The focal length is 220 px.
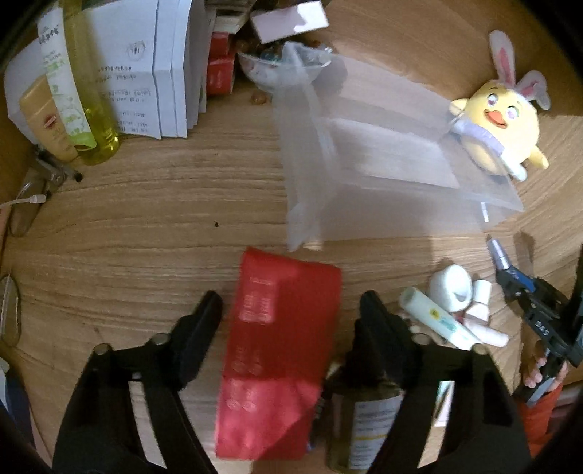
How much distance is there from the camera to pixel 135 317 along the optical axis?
10.4 centimetres

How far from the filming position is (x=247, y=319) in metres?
0.108

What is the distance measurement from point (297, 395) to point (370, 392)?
0.039 metres

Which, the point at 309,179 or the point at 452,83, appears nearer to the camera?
the point at 309,179

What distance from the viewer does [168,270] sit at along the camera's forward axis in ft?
0.399

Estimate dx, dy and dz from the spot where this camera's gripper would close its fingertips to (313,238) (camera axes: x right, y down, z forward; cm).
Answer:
(1.5, -3.3, 1.1)

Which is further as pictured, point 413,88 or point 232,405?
point 413,88

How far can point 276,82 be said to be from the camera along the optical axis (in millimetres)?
181

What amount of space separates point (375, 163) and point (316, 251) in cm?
11.7

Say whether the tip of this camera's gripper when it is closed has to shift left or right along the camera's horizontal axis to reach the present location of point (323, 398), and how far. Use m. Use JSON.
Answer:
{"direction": "right", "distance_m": 0.018}

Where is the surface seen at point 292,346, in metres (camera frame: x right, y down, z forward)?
(0.000, 0.057, 0.107)

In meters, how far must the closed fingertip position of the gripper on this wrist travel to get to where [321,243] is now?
0.042

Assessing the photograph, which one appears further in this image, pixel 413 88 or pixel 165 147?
pixel 413 88

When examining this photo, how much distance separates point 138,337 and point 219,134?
0.169 meters

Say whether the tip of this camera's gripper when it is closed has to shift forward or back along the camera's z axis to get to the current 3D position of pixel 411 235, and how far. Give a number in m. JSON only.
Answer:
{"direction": "forward", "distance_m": 0.040}

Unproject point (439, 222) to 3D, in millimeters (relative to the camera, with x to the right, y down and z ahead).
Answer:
(114, -11, 146)

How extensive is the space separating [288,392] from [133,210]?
6.03 inches

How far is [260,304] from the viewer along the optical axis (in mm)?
113

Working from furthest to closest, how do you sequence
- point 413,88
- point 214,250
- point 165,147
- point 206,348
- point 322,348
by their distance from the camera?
point 413,88 > point 165,147 > point 214,250 > point 322,348 > point 206,348

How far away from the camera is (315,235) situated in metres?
0.137

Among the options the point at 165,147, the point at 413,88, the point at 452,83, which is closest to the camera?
the point at 165,147

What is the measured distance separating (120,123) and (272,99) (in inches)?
6.06

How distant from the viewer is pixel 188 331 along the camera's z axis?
0.076 meters

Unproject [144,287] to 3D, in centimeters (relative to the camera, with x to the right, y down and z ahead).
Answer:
(-9.0, 3.1, 11.3)

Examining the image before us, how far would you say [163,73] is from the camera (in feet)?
0.328

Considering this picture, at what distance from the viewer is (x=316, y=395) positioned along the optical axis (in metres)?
0.099

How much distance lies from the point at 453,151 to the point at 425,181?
10.6 cm
